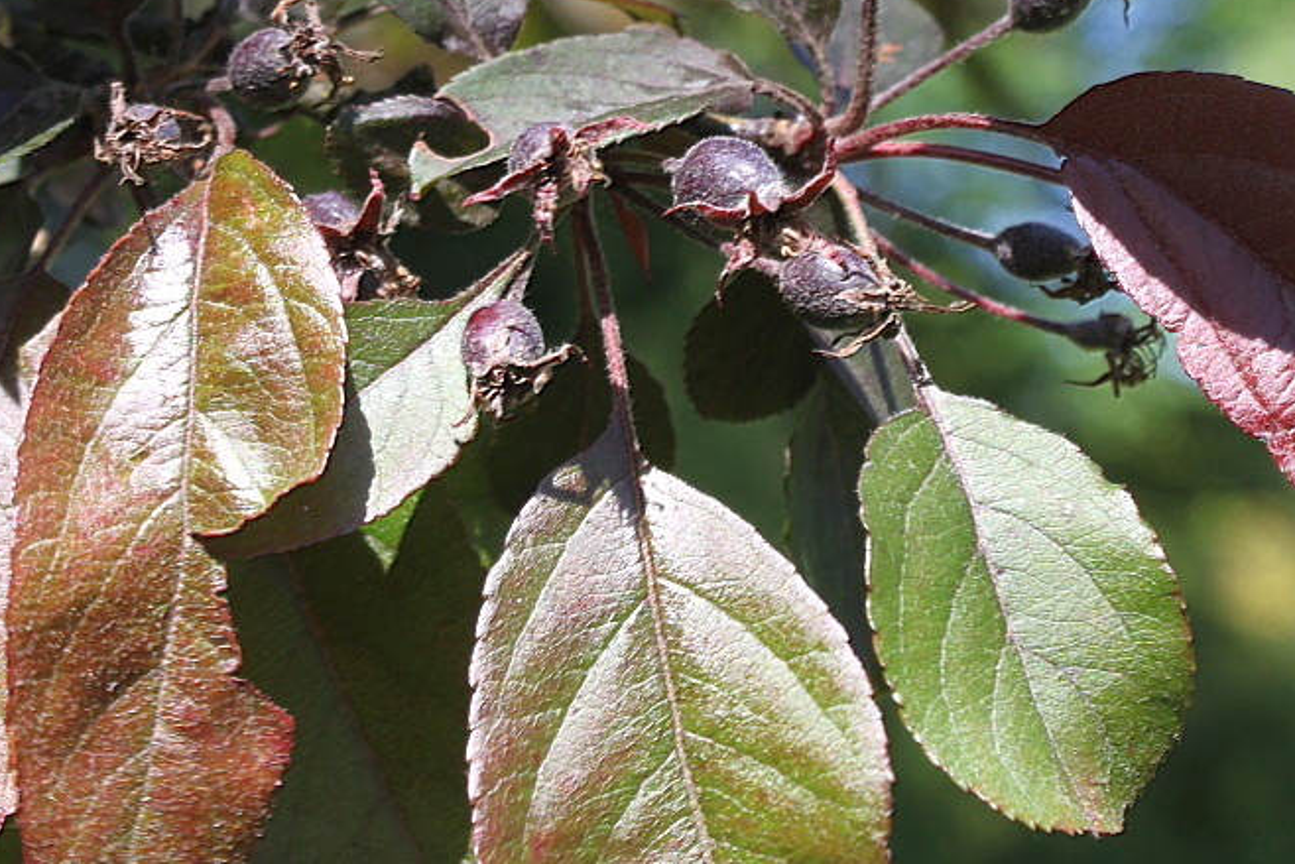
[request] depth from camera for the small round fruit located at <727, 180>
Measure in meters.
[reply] Roughly 0.192 meters from the viewpoint.
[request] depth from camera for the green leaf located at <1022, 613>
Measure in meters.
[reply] Roughly 0.192 meters from the viewpoint.
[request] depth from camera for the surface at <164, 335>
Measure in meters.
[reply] Roughly 0.187 meters from the viewpoint.
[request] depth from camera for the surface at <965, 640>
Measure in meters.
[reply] Roughly 0.190 meters from the viewpoint.
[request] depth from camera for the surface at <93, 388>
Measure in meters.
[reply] Roughly 0.184 meters from the viewpoint.
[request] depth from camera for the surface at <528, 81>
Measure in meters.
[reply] Roughly 0.197 meters from the viewpoint.
